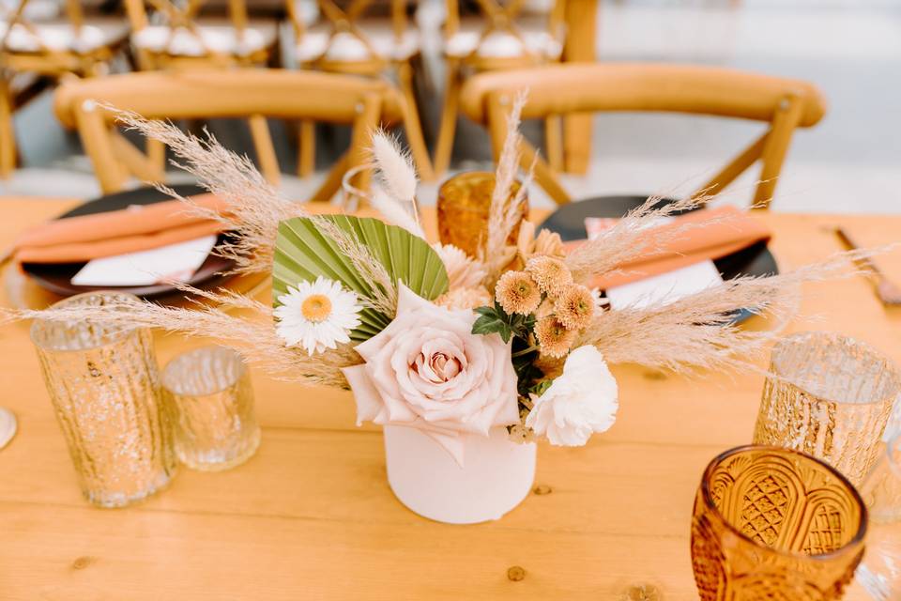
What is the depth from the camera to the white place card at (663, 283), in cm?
86.7
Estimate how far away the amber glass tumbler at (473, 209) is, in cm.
85.8
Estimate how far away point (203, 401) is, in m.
0.694
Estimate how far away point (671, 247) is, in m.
0.901
